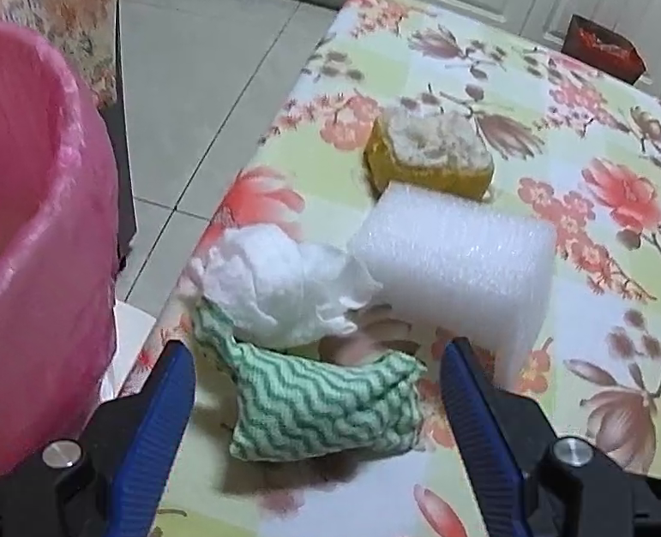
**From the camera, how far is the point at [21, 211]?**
Looks like 0.283m.

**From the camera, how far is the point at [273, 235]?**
Looks like 0.203m.

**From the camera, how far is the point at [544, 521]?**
Looks like 0.069m.

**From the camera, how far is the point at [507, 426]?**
Looks like 0.088m.

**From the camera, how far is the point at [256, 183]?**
Looks like 0.277m.

